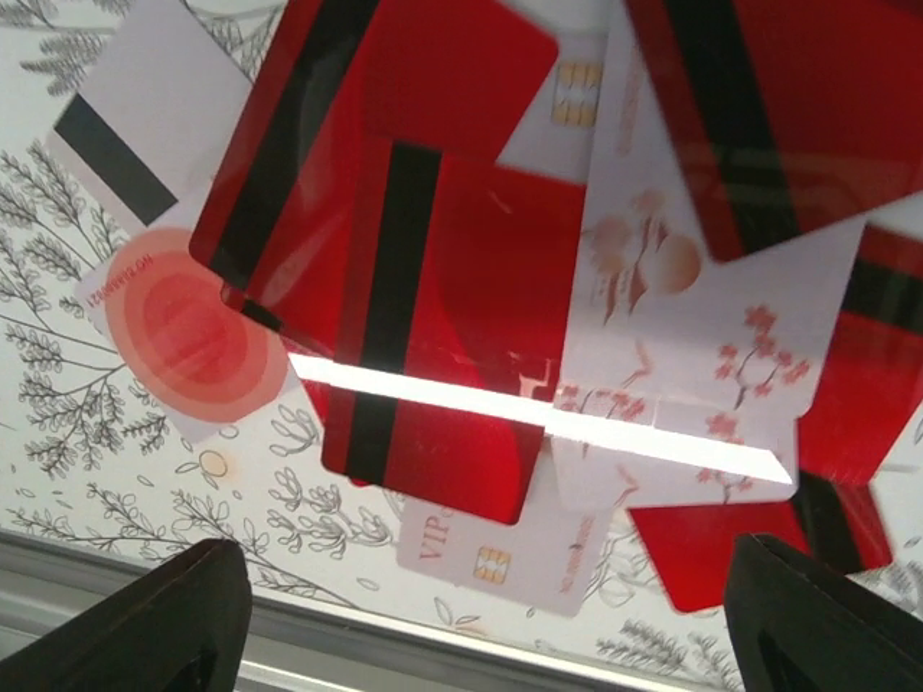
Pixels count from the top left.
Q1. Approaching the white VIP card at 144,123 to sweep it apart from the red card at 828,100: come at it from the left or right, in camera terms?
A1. Right.

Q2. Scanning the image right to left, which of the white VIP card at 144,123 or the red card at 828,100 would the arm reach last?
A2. The white VIP card.

